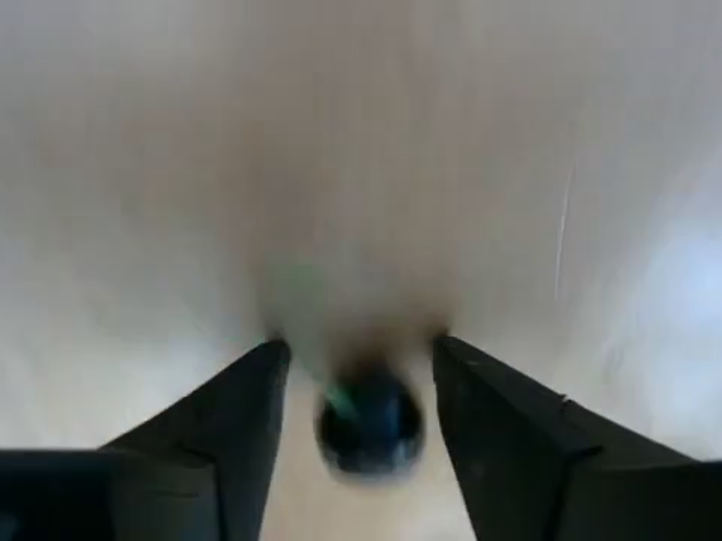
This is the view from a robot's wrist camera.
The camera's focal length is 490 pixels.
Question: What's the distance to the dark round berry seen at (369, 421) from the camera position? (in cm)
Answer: 12.0 centimeters.

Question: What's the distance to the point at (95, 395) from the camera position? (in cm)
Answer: 11.1 centimeters.

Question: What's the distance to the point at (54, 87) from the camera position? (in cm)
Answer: 7.3 centimeters.

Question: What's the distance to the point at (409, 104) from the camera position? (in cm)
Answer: 8.3 centimeters.

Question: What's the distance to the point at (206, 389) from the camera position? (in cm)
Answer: 7.4 centimeters.

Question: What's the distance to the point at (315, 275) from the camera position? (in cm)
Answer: 10.0 centimeters.

